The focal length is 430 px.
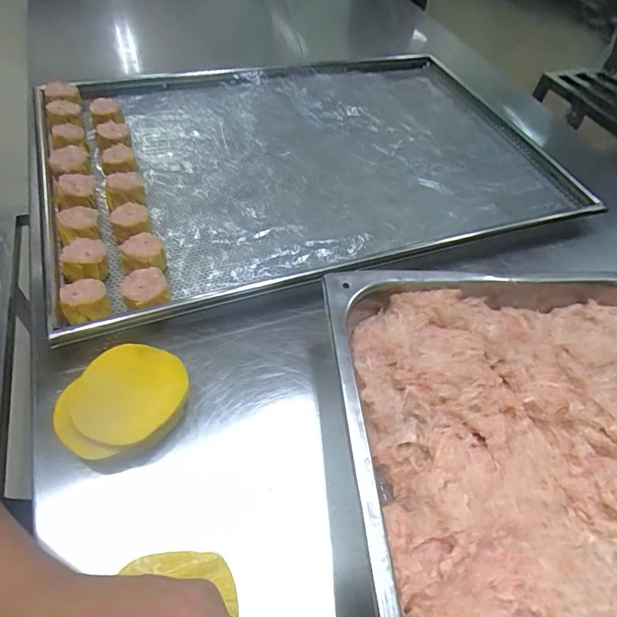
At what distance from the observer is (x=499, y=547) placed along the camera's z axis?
0.269m

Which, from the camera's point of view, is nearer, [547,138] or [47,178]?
[47,178]

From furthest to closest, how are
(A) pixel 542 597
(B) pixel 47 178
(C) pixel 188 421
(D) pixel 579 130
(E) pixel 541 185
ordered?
(D) pixel 579 130 > (E) pixel 541 185 > (B) pixel 47 178 > (C) pixel 188 421 > (A) pixel 542 597

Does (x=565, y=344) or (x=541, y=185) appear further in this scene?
(x=541, y=185)

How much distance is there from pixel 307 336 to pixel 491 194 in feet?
1.068

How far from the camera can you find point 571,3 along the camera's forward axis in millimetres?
1276

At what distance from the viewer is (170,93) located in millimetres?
628

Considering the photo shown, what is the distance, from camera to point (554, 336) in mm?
358

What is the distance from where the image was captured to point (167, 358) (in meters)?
0.336

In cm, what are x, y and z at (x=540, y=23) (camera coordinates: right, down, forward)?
(75.6, -93.1, 140.3)

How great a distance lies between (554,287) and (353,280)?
193 millimetres

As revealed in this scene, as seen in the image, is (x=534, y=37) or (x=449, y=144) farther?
(x=534, y=37)

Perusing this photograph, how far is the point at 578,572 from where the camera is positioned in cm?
25.8

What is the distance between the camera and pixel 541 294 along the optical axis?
15.41 inches

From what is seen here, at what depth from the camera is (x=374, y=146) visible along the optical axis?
0.608 metres

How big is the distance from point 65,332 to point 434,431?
11.52 inches

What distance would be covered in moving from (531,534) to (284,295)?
0.890 ft

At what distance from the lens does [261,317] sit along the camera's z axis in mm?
410

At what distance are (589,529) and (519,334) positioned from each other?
0.478 feet

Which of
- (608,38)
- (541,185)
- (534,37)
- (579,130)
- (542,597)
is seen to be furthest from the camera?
(579,130)

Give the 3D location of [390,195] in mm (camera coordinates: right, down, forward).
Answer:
(100, -138, 528)

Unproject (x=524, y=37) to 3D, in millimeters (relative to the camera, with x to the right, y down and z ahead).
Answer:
(753, -942, 1497)

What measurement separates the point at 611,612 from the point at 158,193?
53.6 cm
